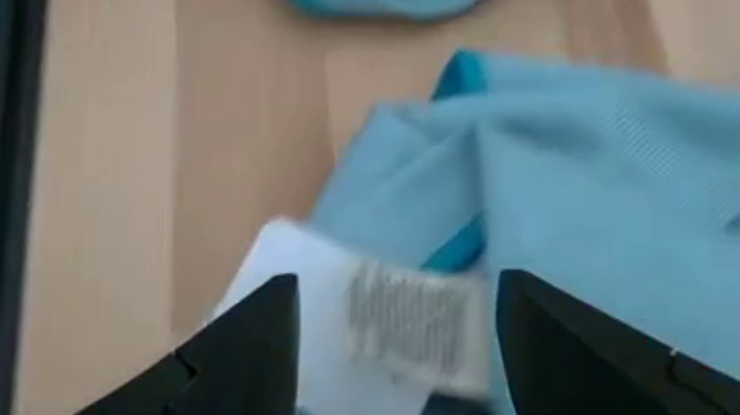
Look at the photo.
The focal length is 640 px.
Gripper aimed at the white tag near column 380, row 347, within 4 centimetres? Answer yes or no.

Yes.

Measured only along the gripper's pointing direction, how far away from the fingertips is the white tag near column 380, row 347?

0.5 inches.

